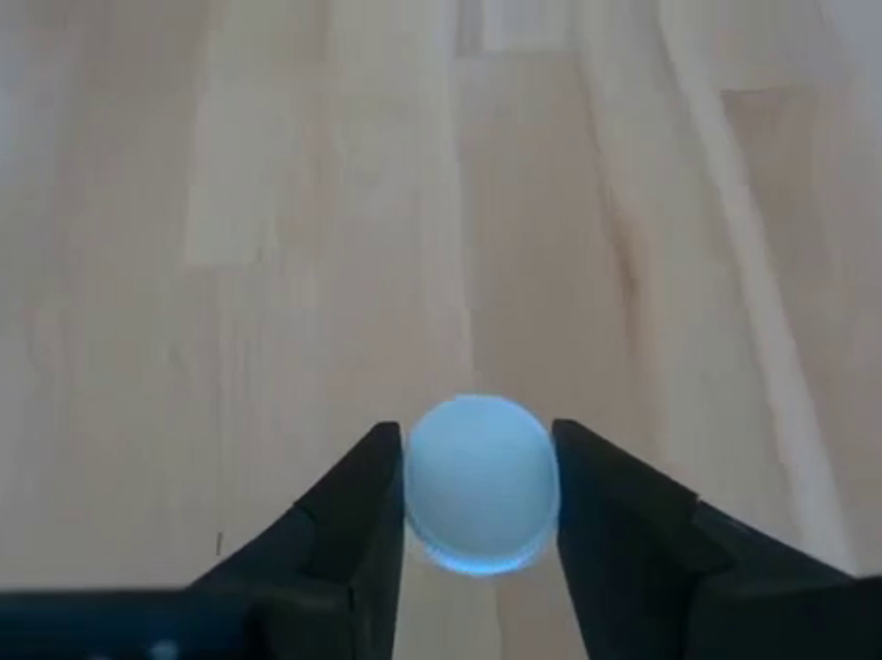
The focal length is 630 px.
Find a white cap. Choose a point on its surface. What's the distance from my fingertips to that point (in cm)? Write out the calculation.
Where the fingertips would meet: at (481, 447), depth ≈ 10.9 cm
White cap: at (483, 493), depth ≈ 9.8 cm
Forward = object depth - fingertip depth = 9.8 - 10.9 = -1.1 cm
Right of the fingertips ≈ -0.1 cm
Down from the fingertips ≈ 0.5 cm
Distance = √(forward² + right² + down²) = √((-1.1)² + (-0.1)² + 0.5²) = 1.2 cm
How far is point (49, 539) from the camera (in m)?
0.176
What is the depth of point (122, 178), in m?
0.222
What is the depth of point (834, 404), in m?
0.176
